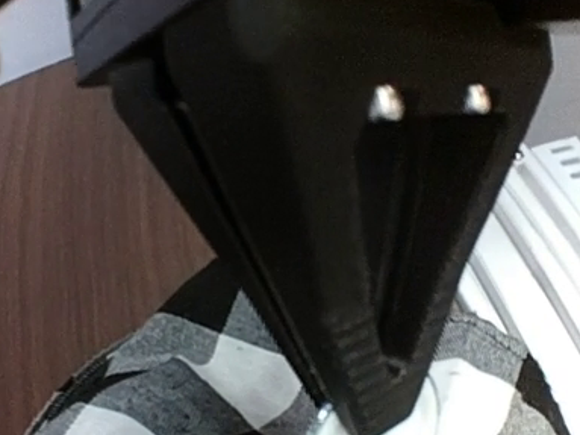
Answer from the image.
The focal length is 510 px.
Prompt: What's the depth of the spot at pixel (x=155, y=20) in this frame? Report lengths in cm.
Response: 6.3

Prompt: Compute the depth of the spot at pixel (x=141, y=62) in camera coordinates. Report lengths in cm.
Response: 7.6

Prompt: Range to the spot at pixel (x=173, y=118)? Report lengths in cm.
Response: 7.5

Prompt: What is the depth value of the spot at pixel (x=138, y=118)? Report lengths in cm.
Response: 8.5

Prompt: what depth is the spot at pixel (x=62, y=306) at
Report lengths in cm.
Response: 25.6

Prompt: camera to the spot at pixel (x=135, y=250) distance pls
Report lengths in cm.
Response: 27.5

